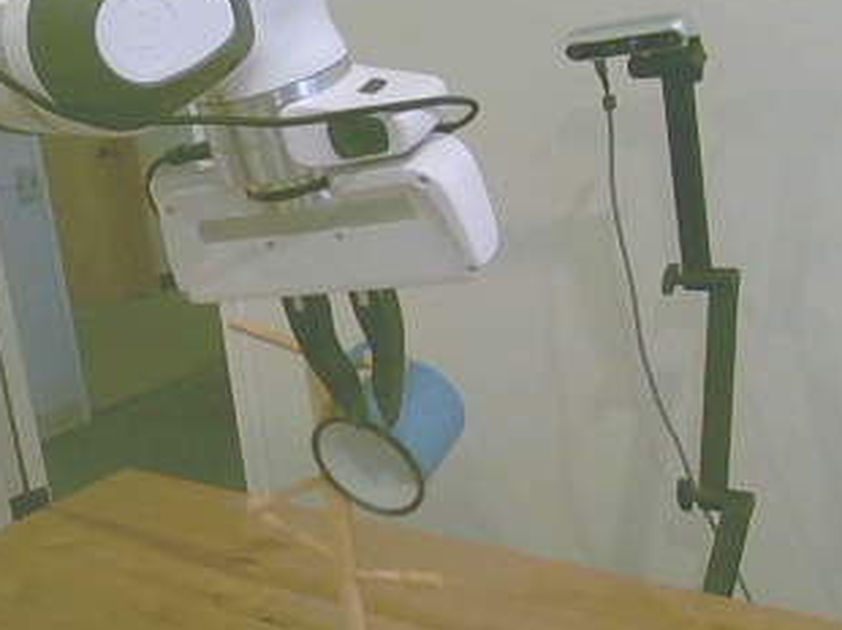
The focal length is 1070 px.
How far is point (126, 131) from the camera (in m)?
0.503
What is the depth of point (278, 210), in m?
0.603
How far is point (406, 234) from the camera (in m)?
0.572
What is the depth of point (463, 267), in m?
0.567
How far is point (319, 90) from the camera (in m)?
0.546
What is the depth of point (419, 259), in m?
0.576
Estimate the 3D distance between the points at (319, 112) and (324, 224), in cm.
7.3
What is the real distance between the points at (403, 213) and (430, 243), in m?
0.022
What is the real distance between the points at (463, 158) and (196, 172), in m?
0.162
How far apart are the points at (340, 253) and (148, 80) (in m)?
0.162
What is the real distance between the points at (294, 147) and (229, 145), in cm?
3.7
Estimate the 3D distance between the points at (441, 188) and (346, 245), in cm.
7.1
